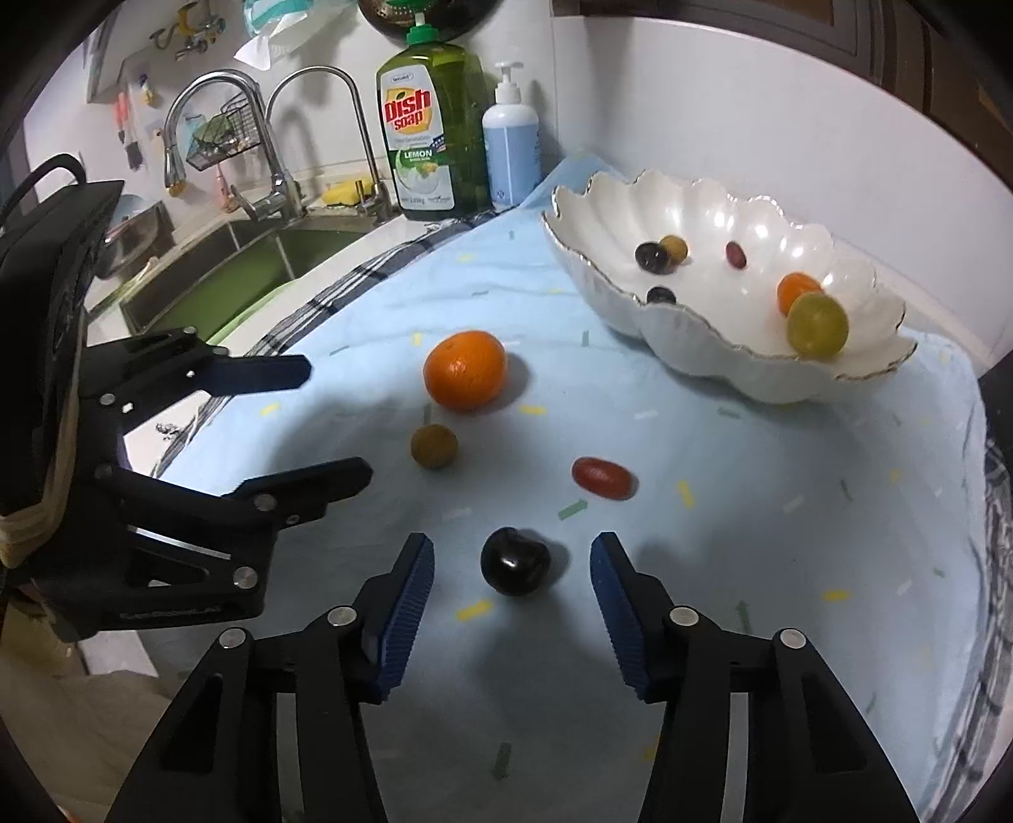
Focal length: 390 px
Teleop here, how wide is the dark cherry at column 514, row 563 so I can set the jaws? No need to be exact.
1 inch.
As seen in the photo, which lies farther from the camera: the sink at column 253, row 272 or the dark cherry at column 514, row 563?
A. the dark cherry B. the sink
B
